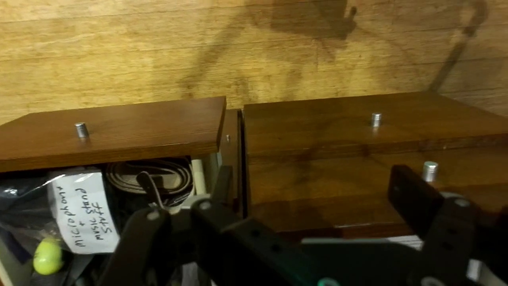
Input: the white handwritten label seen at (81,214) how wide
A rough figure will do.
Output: 7 cm
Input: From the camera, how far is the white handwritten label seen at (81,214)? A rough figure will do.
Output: 38 cm
